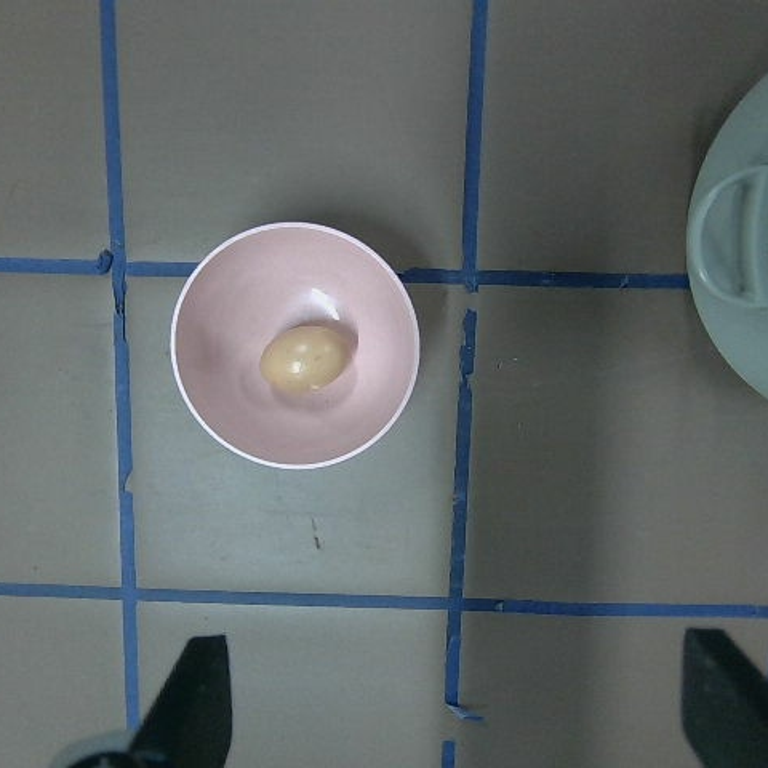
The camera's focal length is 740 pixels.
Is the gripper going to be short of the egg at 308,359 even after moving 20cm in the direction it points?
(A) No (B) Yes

B

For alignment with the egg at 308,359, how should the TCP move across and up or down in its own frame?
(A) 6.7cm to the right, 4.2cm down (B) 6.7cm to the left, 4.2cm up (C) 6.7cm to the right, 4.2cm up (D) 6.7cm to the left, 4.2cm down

B

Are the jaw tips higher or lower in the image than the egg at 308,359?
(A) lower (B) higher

A

